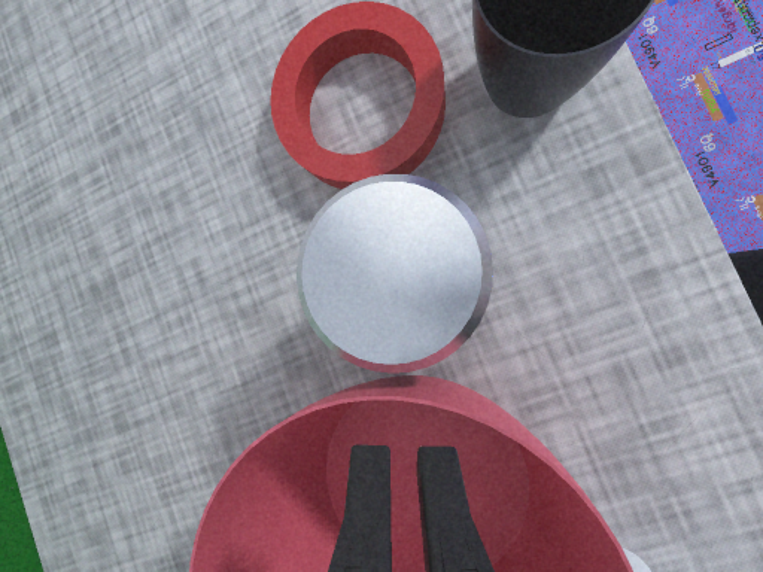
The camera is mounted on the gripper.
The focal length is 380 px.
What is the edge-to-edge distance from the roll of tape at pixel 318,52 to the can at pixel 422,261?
2.8 cm
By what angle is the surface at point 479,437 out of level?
0 deg
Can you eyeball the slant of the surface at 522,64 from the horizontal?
89 deg
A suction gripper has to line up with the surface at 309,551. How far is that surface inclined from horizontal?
78 deg
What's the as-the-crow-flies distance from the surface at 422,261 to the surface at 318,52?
18.1 cm
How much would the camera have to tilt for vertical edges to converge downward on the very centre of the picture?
11 deg
